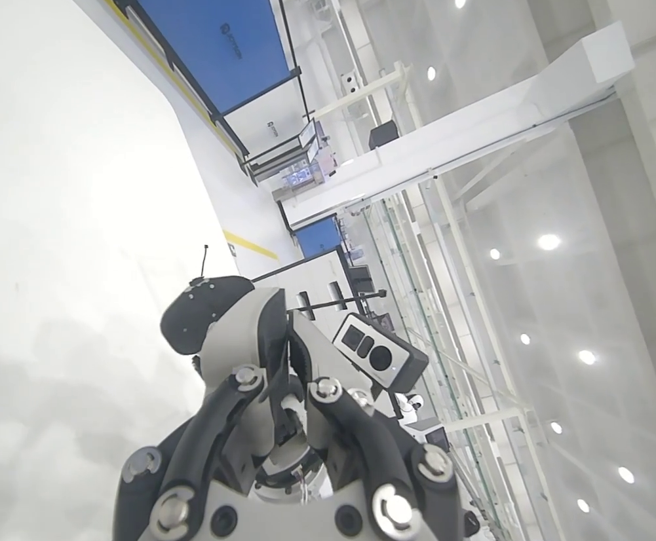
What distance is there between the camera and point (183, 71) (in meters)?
2.165

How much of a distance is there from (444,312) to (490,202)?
5.767ft

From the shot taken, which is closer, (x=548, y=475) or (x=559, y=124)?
(x=559, y=124)

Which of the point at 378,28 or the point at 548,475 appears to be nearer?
the point at 548,475

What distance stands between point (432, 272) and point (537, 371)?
191.0cm

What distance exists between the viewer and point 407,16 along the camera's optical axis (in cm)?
456.1

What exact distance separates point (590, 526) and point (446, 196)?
469.7cm

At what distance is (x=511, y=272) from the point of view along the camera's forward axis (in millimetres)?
4082

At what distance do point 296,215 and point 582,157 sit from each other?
2.828 meters

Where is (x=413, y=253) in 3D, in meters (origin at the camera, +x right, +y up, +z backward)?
(1.365, 0.239, -5.125)

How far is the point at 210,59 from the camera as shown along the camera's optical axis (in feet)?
7.221

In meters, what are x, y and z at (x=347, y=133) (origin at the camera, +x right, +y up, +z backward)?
(0.271, 2.155, -5.145)

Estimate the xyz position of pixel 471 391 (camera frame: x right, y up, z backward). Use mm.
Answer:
(2266, -1938, -4809)

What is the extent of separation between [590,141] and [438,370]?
11.442ft

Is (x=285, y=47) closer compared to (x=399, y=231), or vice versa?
(x=285, y=47)

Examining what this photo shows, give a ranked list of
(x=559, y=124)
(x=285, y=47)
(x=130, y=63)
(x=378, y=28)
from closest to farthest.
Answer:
(x=130, y=63)
(x=285, y=47)
(x=559, y=124)
(x=378, y=28)

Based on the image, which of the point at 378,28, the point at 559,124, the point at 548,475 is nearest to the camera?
the point at 559,124

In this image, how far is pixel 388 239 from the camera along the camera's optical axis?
521.7 cm

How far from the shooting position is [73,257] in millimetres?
222

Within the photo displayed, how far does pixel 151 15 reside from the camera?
5.817ft

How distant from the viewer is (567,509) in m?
3.910

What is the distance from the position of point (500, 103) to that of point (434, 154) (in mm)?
627

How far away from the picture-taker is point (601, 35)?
233.7 cm
